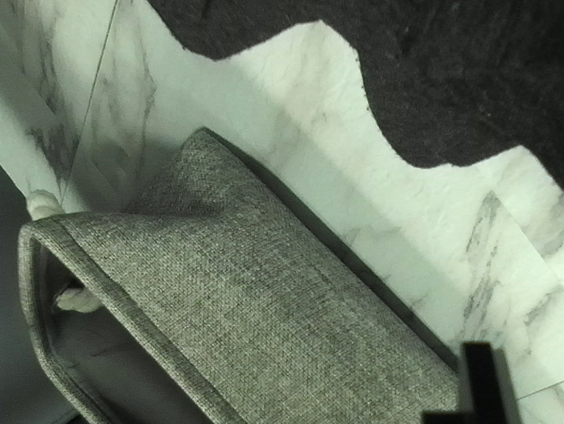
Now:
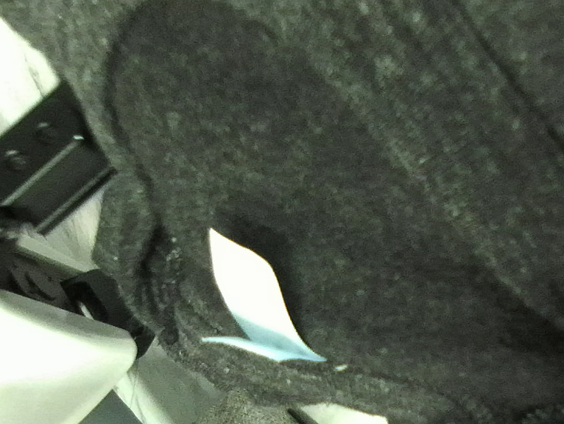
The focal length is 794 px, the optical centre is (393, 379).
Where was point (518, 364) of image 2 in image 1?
out of view
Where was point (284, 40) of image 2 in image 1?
out of view
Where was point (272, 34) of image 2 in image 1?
out of view
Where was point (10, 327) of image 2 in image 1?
out of view
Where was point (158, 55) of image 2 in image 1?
out of view
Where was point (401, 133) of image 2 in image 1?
out of view
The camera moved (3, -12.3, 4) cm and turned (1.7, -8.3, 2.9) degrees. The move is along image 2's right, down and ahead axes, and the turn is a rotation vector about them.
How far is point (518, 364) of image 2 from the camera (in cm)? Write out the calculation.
Match in image 1: out of view, so can't triangulate
Depth: about 14.1 cm
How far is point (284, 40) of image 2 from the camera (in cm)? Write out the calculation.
Match in image 1: out of view, so can't triangulate
Depth: about 12.4 cm
